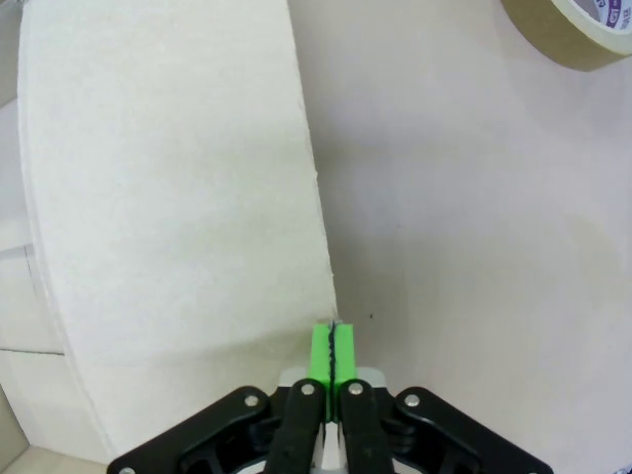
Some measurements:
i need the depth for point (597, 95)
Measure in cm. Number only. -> 19.1
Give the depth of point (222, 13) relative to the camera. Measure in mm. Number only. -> 124
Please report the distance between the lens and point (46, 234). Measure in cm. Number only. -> 12.4
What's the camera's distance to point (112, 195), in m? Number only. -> 0.126
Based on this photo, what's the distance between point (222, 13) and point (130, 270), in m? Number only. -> 0.108
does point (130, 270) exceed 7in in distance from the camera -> No.
